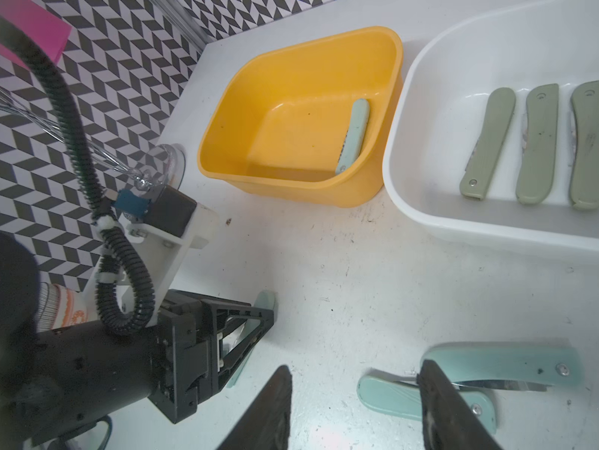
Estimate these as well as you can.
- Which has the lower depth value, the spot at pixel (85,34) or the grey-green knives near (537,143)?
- the grey-green knives near (537,143)
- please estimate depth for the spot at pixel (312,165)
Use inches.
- 12.5 inches
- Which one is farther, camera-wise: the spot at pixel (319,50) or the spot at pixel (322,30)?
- the spot at pixel (322,30)
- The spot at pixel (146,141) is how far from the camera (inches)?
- 25.1 inches
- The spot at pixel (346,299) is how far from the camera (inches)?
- 9.1 inches
